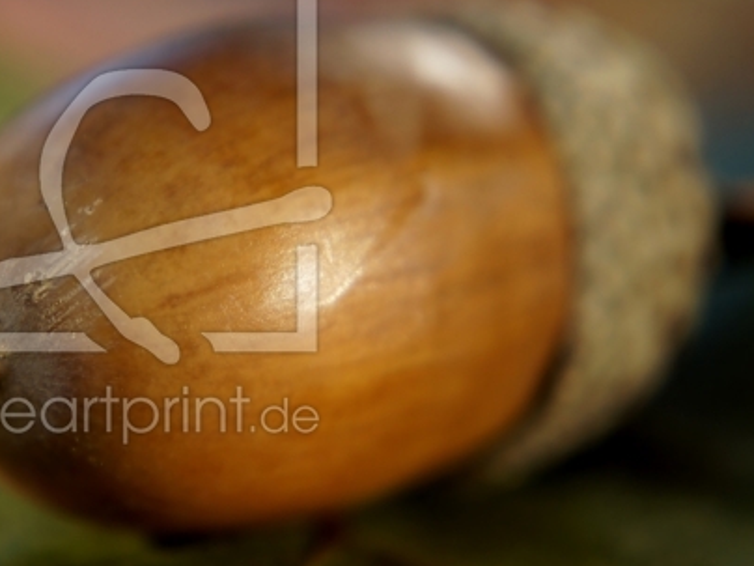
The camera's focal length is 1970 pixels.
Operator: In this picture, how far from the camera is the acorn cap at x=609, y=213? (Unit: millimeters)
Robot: 65 mm
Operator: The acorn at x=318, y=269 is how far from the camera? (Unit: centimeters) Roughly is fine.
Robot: 6 cm
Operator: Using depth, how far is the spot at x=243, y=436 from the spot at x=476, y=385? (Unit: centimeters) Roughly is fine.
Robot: 1 cm
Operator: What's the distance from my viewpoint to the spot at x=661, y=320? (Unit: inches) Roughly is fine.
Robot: 3 in
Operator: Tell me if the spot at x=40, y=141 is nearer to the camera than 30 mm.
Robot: no
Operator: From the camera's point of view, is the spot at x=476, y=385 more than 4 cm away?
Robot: yes
